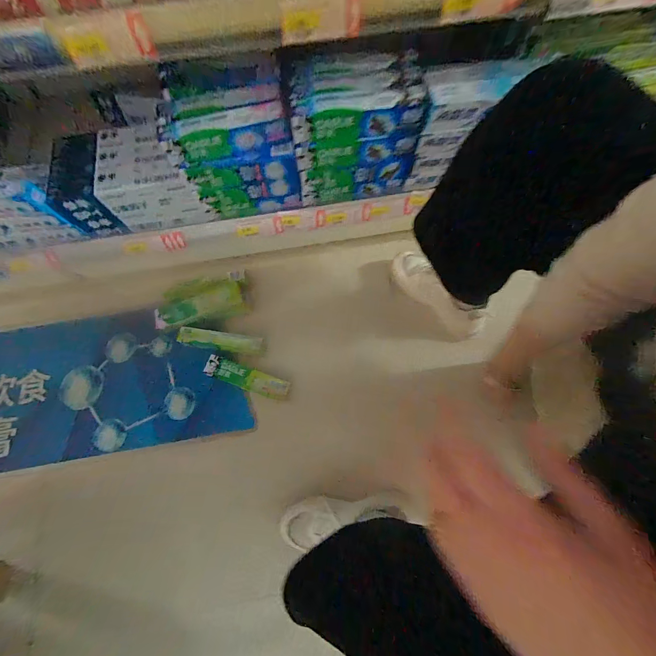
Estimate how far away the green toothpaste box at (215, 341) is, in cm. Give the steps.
Endpoints: (177, 334), (264, 348)
Actual span ≈ 19.6 cm
Span in pixels = √((264 - 177)² + (348 - 334)²) = 88 px
Focal length ≈ 310 px
Depth = focal length · actual span / span in pixels = 310 · 19.6 / 88 = 69.0 cm
